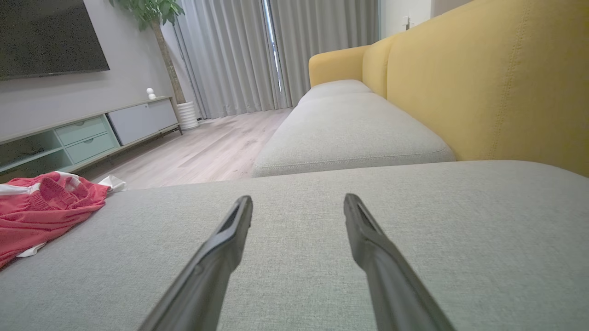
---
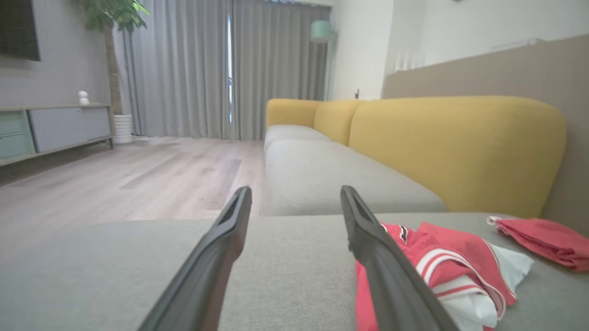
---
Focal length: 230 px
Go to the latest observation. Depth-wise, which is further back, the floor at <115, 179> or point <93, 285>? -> the floor at <115, 179>
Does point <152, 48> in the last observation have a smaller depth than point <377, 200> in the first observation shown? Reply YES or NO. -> NO
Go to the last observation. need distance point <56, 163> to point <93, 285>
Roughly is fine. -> 2.5m
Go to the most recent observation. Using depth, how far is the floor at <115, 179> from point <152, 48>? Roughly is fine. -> 2.5m
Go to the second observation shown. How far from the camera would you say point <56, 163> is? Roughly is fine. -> 1.9m
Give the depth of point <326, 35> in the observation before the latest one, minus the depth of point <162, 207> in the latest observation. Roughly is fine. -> 1.9m
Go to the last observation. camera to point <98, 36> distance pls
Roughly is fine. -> 2.6m
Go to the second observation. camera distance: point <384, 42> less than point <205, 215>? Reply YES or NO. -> NO
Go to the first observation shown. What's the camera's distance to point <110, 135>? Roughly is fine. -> 2.0m
